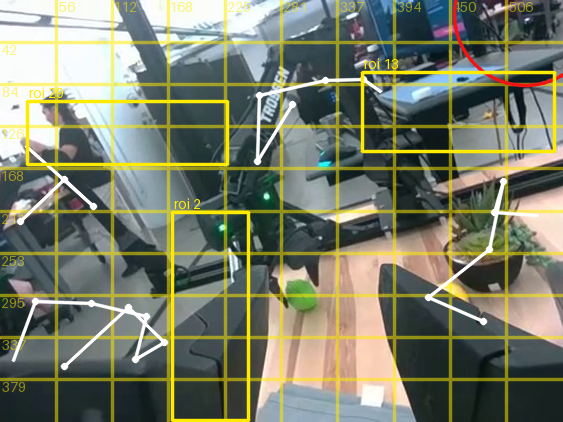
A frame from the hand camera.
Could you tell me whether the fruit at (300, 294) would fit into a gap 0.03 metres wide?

no

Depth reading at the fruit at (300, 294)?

0.638 metres

